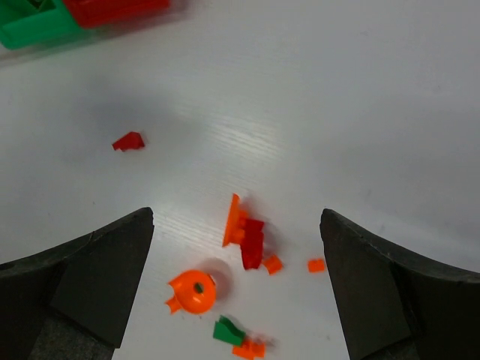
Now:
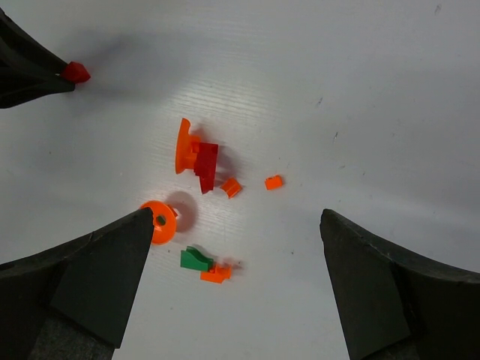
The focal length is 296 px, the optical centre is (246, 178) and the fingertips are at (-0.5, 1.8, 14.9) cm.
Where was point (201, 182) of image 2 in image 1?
[243, 255]
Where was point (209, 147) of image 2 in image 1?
[256, 223]
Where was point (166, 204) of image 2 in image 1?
[205, 273]
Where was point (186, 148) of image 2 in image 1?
[235, 224]
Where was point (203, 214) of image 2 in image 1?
[241, 286]
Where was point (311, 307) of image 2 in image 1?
out of view
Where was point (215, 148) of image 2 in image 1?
[261, 224]
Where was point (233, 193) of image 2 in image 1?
[274, 271]
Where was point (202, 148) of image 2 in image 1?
[249, 223]
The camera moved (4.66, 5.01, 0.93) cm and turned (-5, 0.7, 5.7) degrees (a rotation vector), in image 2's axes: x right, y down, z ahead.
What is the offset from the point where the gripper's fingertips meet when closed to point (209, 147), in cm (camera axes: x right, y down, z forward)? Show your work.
In image 1: (256, 223)
Lens distortion: small
With the camera's turn undone = (256, 223) rotated by (5, -0.7, -5.7) degrees = (255, 196)
Parallax in y = 196 - 147 = 49 px
Pixels from centre = 196 - 178 = 18 px
Depth = (focal length * move down - pixels from centre * move ahead) / parallax = (296 * 5.01 - 18 * 0.93) / 49 = (1482.96 - 16.74) / 49 = 1466.22 / 49 = 29.9 cm
Right of the camera = (x - centre x) * depth / focal length = (209 - 246) * 29.9 / 296 = -3.7 cm
Down from the camera = (y - centre y) * depth / focal length = (147 - 178) * 29.9 / 296 = -3.1 cm
From the fingertips = (right, down, depth) - fingertips = (-3.7, -3.1, 29.9) - (-0.5, 1.8, 14.9) = (-3.2, -4.9, 15.0) cm
Between the fingers? no
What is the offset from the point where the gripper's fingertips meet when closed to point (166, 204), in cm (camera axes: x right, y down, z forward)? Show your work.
In image 1: (205, 273)
Lens distortion: small
With the camera's turn undone = (205, 273) rotated by (5, -0.7, -5.7) degrees = (211, 249)
Parallax in x = 211 - 166 = 45 px
Pixels from centre = 211 - 246 = -35 px
Depth = (focal length * move right - pixels from centre * move ahead) / parallax = (296 * 4.66 - (-35) * 0.93) / 45 = (1379.36 - (-32.55)) / 45 = 1411.91 / 45 = 31.4 cm
Right of the camera = (x - centre x) * depth / focal length = (166 - 246) * 31.4 / 296 = -8.5 cm
Down from the camera = (y - centre y) * depth / focal length = (204 - 178) * 31.4 / 296 = 2.8 cm
From the fingertips = (right, down, depth) - fingertips = (-8.5, 2.8, 31.4) - (-0.5, 1.8, 14.9) = (-8.0, 1.0, 16.5) cm
Between the fingers? no
